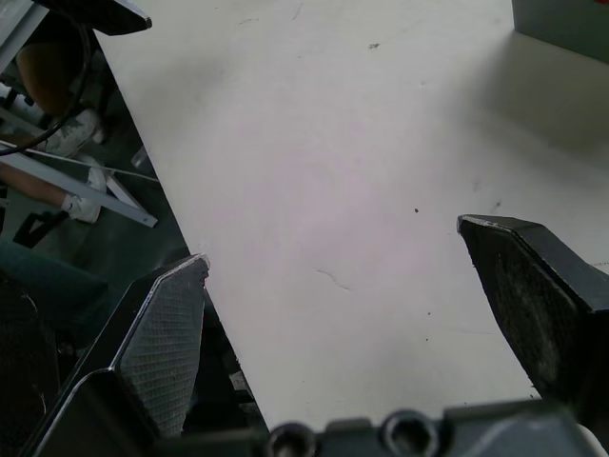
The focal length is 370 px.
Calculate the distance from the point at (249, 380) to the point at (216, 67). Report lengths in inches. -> 9.7
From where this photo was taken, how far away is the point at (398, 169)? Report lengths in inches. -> 7.4
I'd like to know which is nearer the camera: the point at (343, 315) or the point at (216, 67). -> point at (343, 315)
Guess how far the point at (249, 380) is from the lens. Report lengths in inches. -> 7.2
